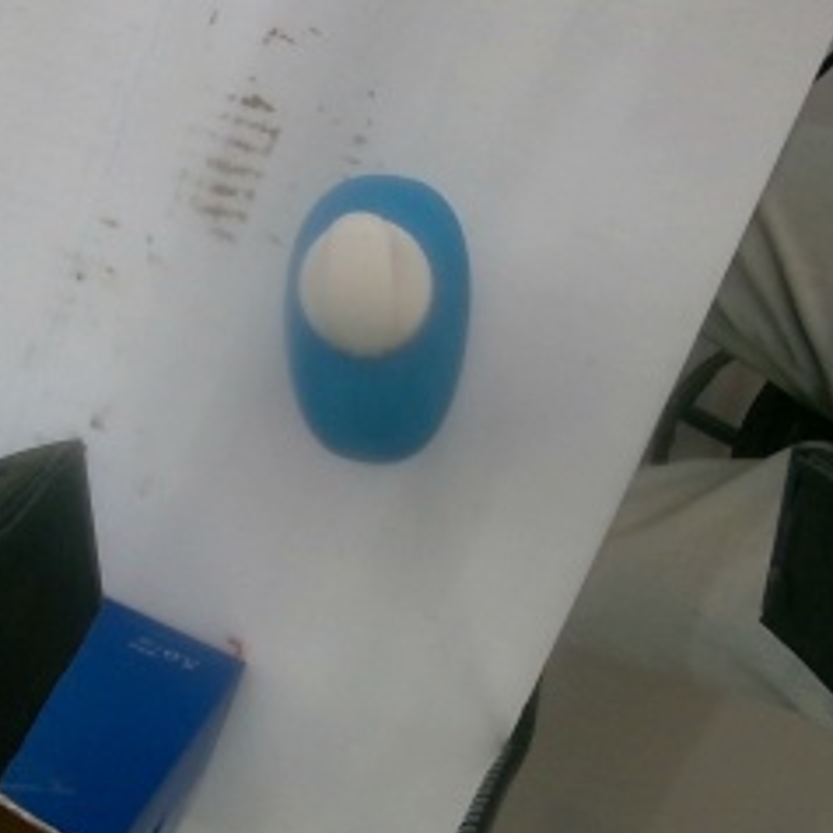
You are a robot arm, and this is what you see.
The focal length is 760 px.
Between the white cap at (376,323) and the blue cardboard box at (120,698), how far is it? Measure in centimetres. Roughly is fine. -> 23 cm.
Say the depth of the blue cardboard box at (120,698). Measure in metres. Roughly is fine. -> 0.33 m.
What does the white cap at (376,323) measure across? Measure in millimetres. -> 33 mm.
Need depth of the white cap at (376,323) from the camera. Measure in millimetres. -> 187 mm.
